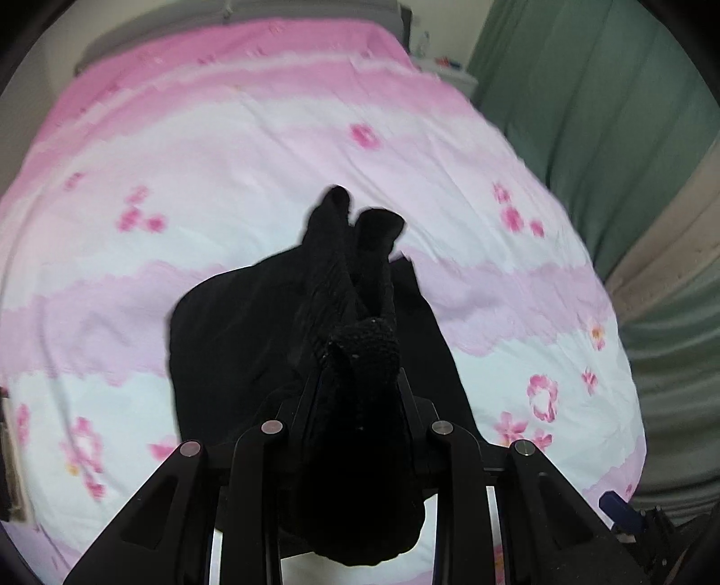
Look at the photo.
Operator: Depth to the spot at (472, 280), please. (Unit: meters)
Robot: About 0.334 m from the camera.
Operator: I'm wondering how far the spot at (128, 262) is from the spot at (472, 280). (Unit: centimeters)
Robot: Around 43.3 cm.
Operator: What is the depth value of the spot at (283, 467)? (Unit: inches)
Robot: Its depth is about 2.6 in.
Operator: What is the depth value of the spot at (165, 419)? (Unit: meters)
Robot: 0.213 m from the camera.
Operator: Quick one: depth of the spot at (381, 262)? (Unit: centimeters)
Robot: Estimated at 17.2 cm.
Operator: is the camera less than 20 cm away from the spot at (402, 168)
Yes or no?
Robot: no
